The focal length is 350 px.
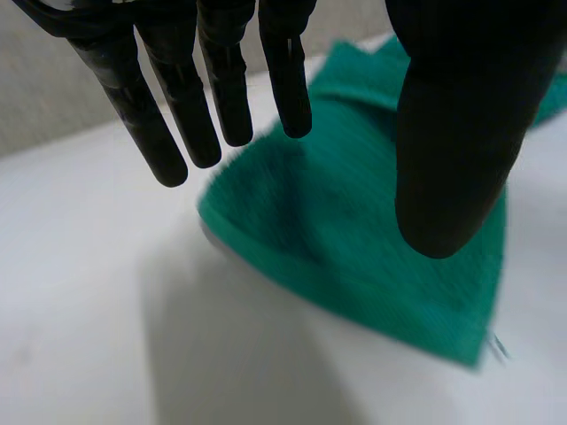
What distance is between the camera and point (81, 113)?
649 mm

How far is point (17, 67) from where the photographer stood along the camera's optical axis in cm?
58.4

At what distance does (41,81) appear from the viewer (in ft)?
1.985

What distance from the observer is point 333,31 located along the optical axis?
0.787 meters

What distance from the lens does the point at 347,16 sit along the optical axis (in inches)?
30.96

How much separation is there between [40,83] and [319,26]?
1.854 feet

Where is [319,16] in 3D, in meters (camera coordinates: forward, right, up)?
(0.760, 0.077, 0.438)

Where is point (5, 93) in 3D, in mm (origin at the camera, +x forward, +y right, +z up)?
(592, -478, 210)

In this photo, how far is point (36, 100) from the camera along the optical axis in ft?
2.012

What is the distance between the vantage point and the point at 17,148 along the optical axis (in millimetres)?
630

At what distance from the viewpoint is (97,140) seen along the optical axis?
0.588 meters

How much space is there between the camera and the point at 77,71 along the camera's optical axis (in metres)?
0.620

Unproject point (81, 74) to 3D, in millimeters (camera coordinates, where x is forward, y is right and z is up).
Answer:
(626, -367, 256)
